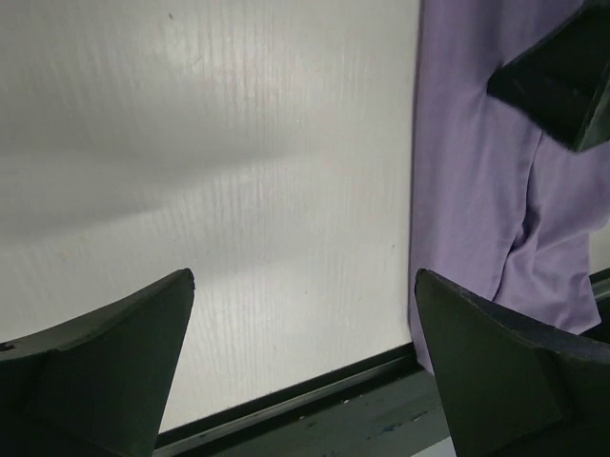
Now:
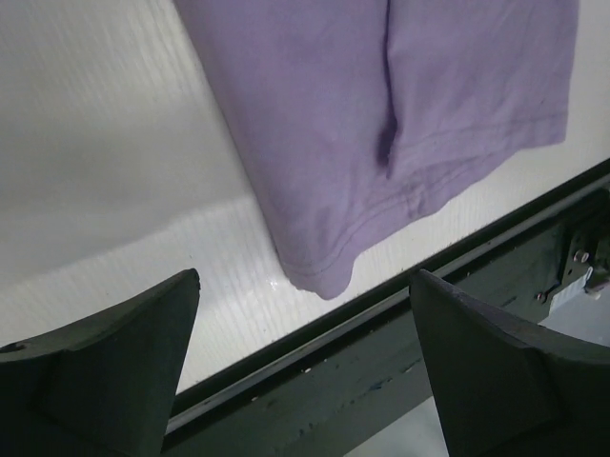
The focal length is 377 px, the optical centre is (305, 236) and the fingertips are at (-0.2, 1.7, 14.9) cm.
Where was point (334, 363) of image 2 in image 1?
[365, 399]
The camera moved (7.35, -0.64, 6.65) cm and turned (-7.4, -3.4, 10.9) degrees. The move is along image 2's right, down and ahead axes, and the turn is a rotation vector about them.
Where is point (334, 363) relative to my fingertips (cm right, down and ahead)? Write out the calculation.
In image 1: (365, 399)
Lens distortion: small
Corrected for the turn = (365, 399) rotated by (7.4, 3.4, -10.9) degrees = (409, 330)
Shift in x = 409 - 334 = 75 px
Pixels from centre = 409 - 305 = 104 px
Depth = (focal length * move right - pixels from centre * move ahead) / shift = (377 * 7.35 - 104 * 6.65) / 75 = (2770.95 - 691.6) / 75 = 2079.35 / 75 = 27.7 cm
Right of the camera = (x - centre x) * depth / focal length = (334 - 305) * 27.7 / 377 = 2.1 cm
Down from the camera = (y - centre y) * depth / focal length = (363 - 236) * 27.7 / 377 = 9.3 cm
Offset = (right, down, depth) - fingertips = (2.1, 9.3, 27.7) - (-0.2, 1.7, 14.9) = (2.3, 7.6, 12.8) cm
Between the fingers? no
